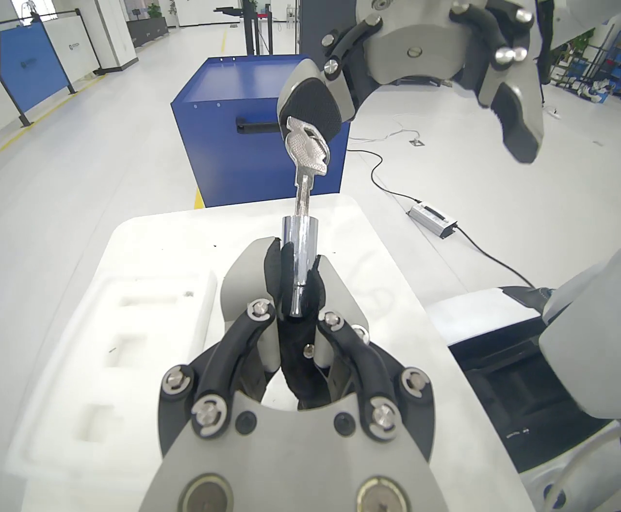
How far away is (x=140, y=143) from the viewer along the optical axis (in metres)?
2.21

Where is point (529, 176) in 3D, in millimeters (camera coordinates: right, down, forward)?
(2085, -751, 1944)

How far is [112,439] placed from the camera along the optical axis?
9.68 inches

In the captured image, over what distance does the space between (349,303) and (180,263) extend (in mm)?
452

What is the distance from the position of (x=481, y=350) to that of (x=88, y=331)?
92.1cm

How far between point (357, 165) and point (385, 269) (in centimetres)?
179.9

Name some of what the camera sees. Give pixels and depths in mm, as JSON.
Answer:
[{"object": "blue cabinet", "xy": [233, 97], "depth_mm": 510}, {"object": "key", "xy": [306, 150], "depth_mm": 127}, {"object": "lock", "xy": [298, 252], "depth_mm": 111}]

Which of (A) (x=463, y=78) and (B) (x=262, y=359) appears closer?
(B) (x=262, y=359)

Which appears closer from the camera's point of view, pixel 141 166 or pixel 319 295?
pixel 319 295

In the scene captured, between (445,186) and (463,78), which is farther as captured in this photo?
(445,186)

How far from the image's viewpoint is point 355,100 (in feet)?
0.51

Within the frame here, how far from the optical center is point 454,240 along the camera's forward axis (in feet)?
4.65

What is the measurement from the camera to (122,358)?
0.31 metres

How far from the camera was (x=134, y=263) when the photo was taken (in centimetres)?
46.3

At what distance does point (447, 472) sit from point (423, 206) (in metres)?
1.54

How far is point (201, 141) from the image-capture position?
0.55m

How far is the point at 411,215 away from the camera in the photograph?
5.076 feet

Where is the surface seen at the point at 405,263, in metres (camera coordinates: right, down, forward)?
(0.609, 0.022, 1.297)
